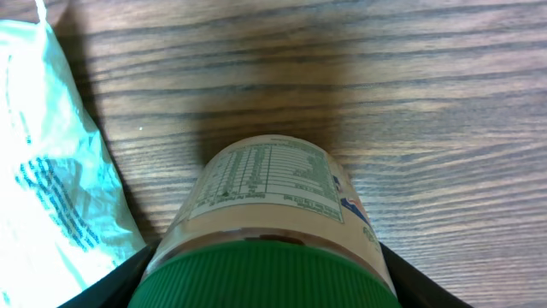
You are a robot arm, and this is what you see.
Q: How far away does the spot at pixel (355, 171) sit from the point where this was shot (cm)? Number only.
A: 11.5
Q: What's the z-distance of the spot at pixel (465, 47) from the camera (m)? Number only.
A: 0.093
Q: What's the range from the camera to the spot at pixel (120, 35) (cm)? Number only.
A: 9.9
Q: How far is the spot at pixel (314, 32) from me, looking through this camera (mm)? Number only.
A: 95
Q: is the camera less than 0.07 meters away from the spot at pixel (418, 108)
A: no
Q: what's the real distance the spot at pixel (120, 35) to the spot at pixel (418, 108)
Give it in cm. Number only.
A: 11.2
